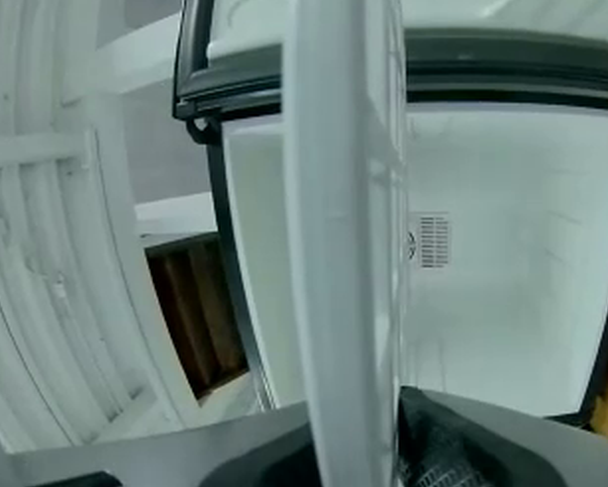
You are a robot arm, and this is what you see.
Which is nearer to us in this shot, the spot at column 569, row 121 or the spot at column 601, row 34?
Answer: The spot at column 601, row 34 sits closer.
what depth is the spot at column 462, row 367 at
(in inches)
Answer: Maybe 15.4 in.
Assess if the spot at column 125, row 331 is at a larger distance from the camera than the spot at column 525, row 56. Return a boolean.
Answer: true
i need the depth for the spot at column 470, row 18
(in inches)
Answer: About 6.5 in.
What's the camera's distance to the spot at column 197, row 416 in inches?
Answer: 86.4 in or so.
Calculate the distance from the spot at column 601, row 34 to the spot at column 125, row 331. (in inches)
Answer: Estimated: 91.4 in.
